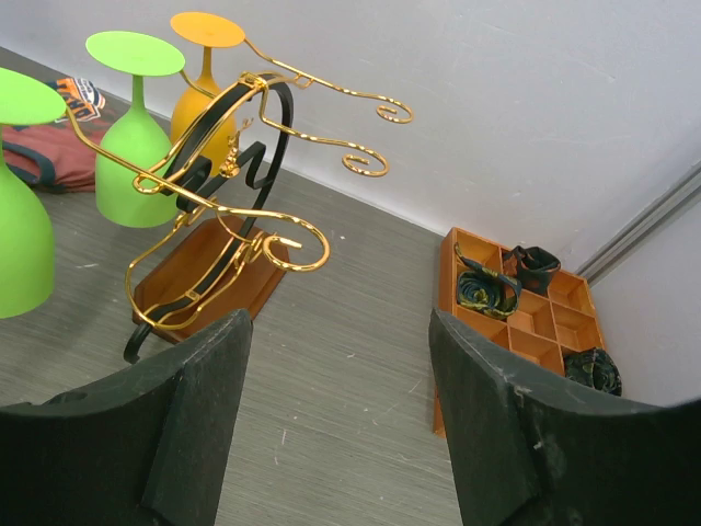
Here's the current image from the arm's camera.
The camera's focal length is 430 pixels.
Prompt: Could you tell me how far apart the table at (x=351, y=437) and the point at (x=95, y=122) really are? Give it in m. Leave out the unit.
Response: 0.590

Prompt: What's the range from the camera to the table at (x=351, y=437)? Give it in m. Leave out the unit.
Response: 0.486

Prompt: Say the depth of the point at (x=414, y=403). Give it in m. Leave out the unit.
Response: 0.540

